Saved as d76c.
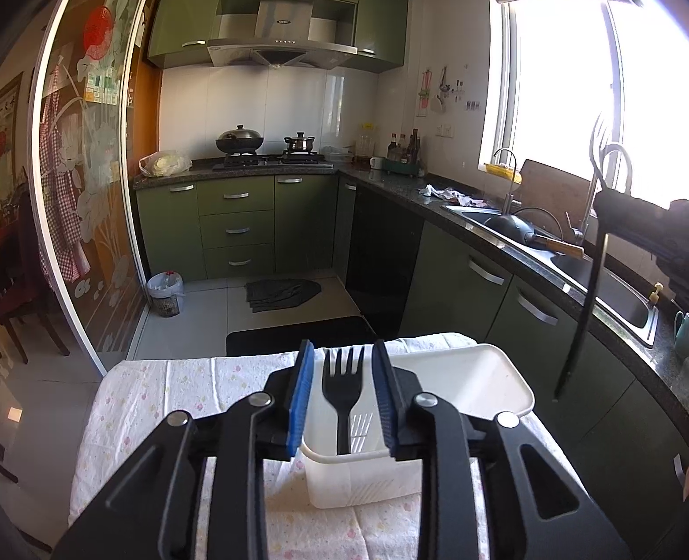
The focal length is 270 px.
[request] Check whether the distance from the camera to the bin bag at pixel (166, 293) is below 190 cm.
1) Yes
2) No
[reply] 1)
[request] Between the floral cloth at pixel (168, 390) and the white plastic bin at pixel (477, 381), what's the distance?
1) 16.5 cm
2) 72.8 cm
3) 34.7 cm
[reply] 3)
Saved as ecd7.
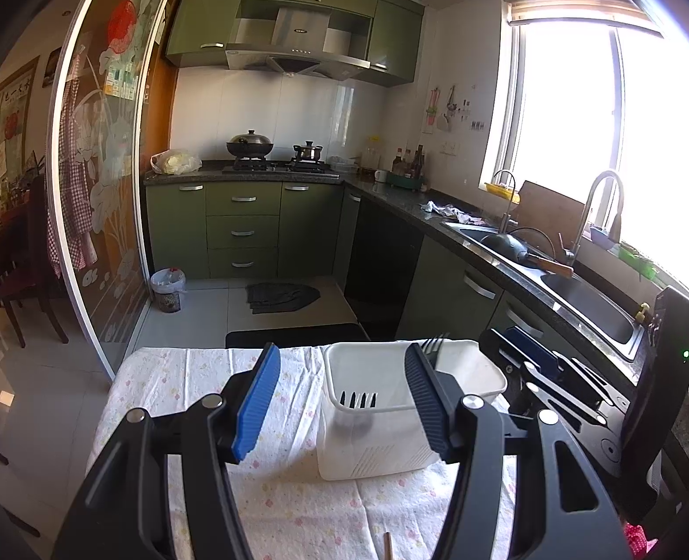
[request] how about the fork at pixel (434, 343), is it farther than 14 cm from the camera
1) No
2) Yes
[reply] 2)
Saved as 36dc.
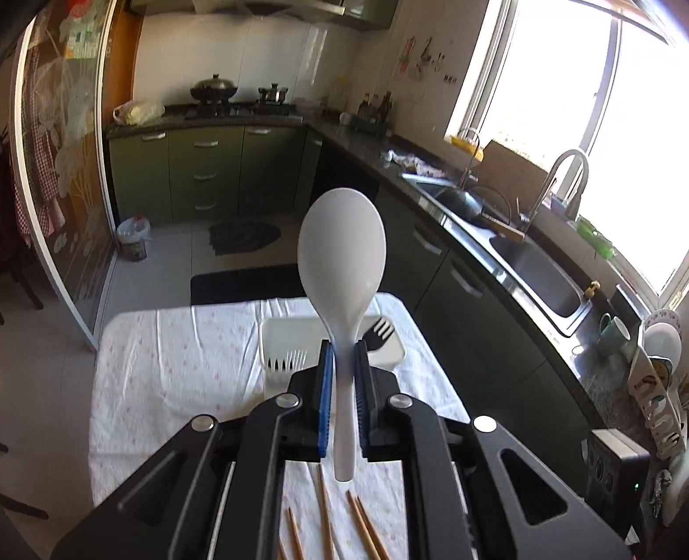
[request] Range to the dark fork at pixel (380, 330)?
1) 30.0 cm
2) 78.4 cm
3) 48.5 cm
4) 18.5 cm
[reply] 1)
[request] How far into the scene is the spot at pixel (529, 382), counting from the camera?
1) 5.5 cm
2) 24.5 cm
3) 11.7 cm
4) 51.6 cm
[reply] 4)
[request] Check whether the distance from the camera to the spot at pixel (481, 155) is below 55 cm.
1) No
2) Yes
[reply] 1)
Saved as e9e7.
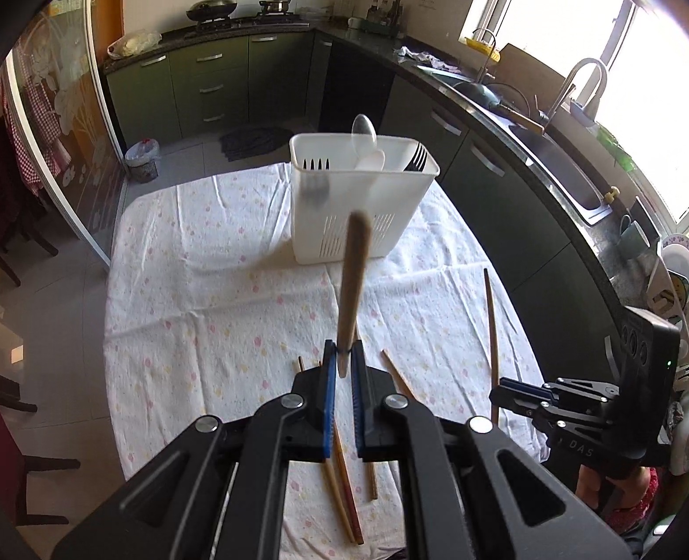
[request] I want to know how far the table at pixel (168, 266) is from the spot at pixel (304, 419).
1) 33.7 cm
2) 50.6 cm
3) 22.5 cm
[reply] 1)
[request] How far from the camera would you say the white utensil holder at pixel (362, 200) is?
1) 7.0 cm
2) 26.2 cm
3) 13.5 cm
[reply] 2)
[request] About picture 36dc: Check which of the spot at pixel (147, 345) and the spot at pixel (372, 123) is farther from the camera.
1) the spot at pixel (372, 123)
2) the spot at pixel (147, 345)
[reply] 1)
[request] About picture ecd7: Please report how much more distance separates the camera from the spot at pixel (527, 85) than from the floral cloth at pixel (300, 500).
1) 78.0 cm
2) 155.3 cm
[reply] 1)
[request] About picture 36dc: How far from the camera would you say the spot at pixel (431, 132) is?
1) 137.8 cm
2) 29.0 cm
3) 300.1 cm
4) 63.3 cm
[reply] 1)
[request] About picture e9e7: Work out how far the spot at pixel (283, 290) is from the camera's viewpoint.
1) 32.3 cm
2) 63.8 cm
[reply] 1)
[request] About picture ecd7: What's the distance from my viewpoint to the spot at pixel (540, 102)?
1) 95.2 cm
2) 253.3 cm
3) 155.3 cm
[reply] 1)
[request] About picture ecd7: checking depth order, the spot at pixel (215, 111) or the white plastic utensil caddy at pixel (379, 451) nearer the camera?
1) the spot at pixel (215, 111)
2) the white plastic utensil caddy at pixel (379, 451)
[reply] 2)
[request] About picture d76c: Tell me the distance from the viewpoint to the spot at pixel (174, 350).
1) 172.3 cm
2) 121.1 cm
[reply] 2)
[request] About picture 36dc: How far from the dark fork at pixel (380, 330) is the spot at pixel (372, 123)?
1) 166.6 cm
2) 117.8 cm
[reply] 1)
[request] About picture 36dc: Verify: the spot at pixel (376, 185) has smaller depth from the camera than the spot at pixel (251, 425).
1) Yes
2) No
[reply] 2)
